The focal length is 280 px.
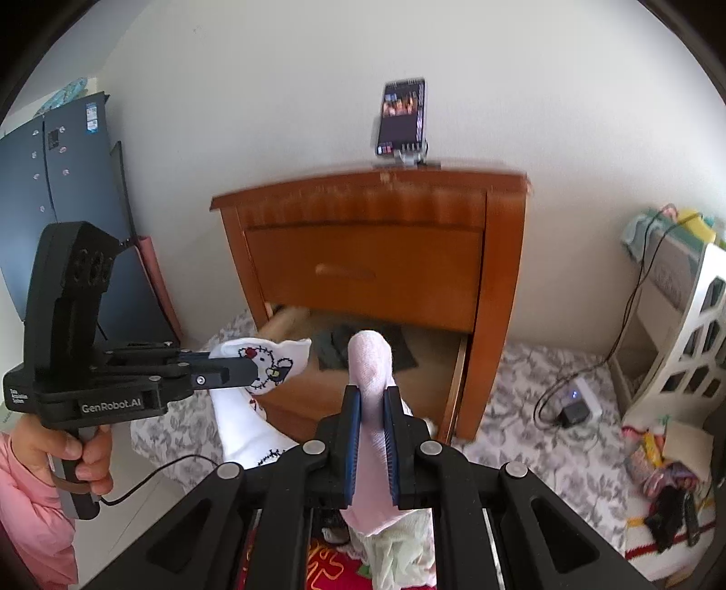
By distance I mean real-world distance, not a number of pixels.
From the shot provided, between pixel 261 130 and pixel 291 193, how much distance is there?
0.59 meters

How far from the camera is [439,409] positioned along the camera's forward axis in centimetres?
38.8

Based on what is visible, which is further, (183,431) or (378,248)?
(183,431)

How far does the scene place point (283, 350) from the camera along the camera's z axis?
18.2 cm

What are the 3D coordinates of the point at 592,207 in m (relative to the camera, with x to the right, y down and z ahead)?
(0.531, -0.267, 0.458)

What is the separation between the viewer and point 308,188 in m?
0.31

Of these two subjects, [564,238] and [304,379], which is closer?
[304,379]

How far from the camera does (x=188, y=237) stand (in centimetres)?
108.5

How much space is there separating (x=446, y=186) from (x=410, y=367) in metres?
0.30

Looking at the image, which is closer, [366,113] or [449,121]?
[449,121]

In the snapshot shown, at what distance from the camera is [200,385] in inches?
5.50

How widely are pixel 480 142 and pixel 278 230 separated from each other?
1.597ft

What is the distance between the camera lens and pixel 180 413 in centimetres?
61.3

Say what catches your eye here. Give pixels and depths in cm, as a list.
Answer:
- white garment [272,362]: 18.0 cm
- floral sheet [545,436]: 46.4 cm
- pink garment [370,362]: 12.1 cm

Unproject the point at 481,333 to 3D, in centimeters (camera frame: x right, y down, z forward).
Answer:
(15.6, 1.8, 36.1)

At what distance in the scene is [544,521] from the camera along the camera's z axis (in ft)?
0.17

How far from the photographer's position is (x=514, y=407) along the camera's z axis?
1.777 ft

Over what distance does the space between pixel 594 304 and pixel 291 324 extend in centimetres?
77.4
